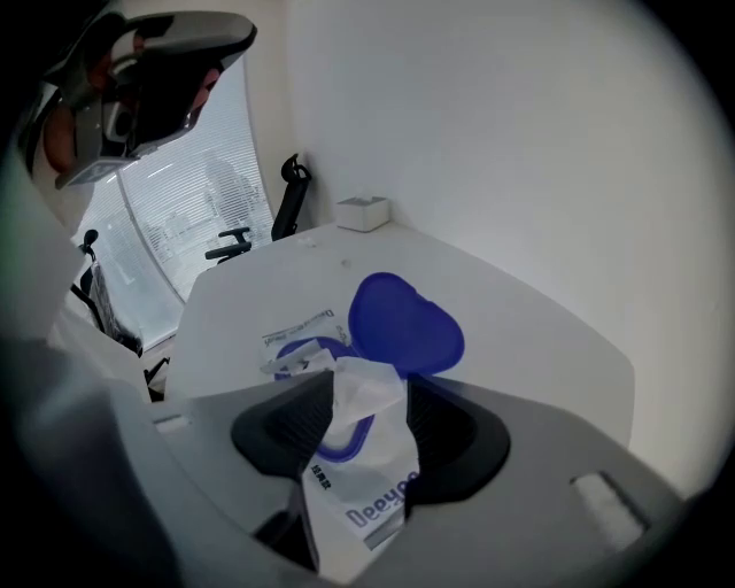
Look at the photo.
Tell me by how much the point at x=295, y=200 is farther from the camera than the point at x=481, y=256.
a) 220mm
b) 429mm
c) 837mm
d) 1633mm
b) 429mm

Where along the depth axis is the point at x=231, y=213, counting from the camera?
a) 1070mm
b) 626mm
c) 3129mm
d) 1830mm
a) 1070mm

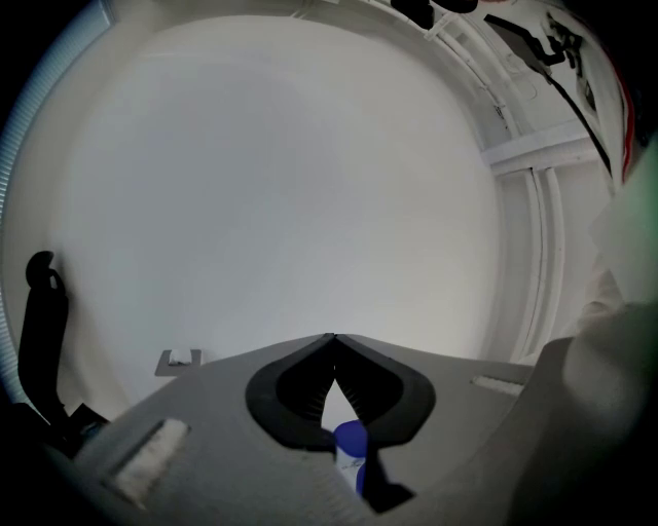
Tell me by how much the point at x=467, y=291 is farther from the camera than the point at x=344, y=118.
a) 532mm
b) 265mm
b) 265mm

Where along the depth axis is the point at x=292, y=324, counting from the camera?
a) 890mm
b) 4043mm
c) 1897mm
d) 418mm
d) 418mm

